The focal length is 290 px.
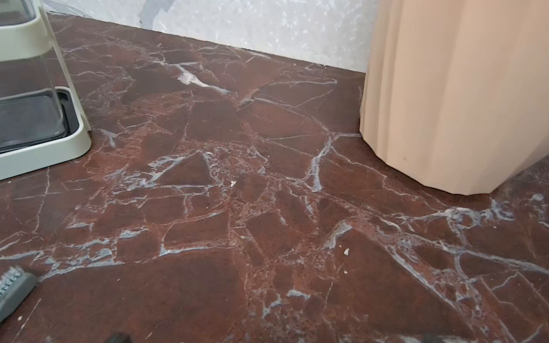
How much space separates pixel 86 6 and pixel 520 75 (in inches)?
21.03

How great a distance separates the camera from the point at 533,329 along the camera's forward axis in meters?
0.187

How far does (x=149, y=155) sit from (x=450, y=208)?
265 millimetres

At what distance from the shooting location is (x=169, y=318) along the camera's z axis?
0.164 meters

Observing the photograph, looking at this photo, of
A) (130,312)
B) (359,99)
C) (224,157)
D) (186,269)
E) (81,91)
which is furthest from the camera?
(359,99)

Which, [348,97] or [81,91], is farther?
[348,97]

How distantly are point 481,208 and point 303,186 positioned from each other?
159mm

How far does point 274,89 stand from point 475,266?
25.7 cm

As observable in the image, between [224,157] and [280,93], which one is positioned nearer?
[224,157]

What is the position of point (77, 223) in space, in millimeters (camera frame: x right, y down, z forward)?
(-138, 34, 199)

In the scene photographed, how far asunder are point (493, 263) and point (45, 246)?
1.036 ft

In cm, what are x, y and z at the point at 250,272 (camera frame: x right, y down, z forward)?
(-1.6, 6.3, 18.9)

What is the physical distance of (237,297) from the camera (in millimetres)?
177

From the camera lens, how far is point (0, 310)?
5.88 inches

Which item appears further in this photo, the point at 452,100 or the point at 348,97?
the point at 348,97

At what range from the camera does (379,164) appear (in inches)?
11.02

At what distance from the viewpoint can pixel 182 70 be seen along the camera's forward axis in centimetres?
35.6

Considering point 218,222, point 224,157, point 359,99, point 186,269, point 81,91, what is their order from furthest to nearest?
point 359,99 > point 81,91 > point 224,157 > point 218,222 > point 186,269

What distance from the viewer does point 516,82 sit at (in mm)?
179

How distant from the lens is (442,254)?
21.8 centimetres

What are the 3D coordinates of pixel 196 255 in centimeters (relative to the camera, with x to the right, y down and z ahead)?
(-5.3, 5.3, 19.3)

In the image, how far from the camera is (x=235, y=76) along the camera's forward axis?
362 millimetres
